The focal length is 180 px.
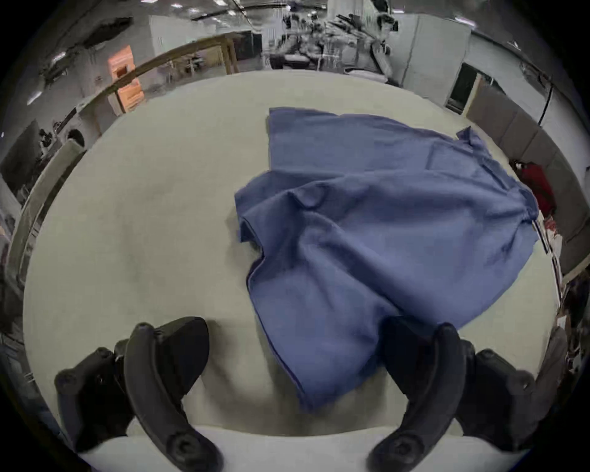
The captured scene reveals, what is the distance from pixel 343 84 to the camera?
0.361 meters

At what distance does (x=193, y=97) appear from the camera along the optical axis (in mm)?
320

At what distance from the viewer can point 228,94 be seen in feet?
0.984

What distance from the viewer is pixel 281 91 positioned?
289 millimetres

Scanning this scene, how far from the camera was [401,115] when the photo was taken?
266mm

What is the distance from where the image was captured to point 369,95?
1.041 ft

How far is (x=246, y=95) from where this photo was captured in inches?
11.39

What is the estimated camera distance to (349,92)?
311 mm
